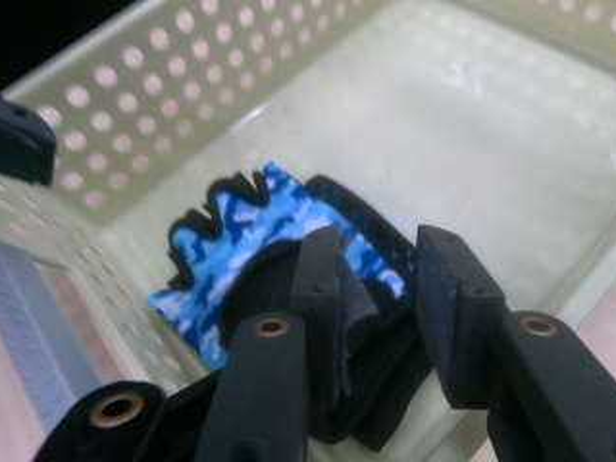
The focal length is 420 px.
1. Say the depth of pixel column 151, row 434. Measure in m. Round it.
I'd say 0.06 m.
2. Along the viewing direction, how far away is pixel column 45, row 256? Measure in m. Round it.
Estimated at 0.16 m.
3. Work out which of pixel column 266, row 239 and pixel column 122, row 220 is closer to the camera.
Pixel column 266, row 239 is closer to the camera.
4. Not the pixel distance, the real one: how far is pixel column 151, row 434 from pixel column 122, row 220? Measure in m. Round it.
Best guess: 0.21 m.
